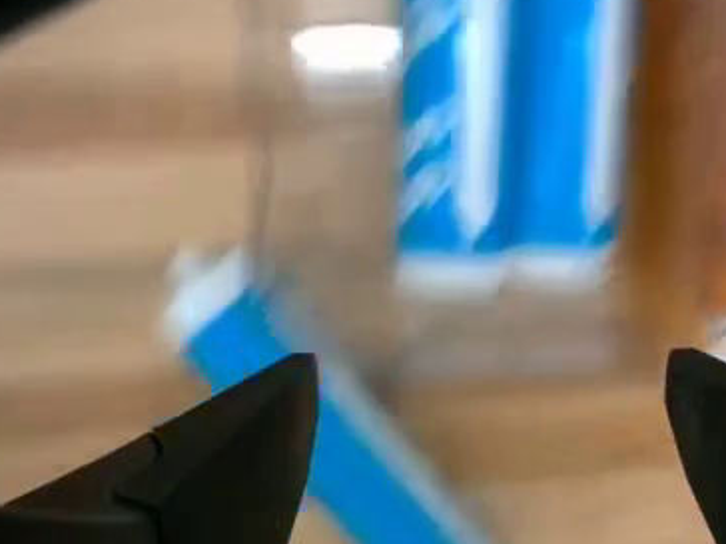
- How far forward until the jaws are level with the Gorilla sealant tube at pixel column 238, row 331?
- Approx. 15.0 cm.
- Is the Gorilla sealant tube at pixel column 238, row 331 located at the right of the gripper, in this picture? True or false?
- False.
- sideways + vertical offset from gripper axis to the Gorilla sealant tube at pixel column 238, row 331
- 9.6 cm left / 6.2 cm down.
